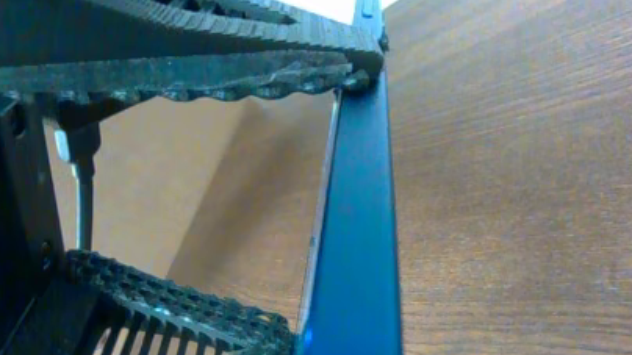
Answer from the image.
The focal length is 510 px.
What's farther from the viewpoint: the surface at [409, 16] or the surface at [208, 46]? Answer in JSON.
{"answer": "surface at [409, 16]"}

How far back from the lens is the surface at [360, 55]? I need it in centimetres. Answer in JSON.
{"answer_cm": 7.8}

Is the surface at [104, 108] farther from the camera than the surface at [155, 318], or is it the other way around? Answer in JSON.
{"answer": "surface at [104, 108]"}

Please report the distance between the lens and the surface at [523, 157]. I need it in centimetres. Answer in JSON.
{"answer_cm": 34.1}

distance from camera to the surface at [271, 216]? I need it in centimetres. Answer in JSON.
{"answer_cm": 62.0}

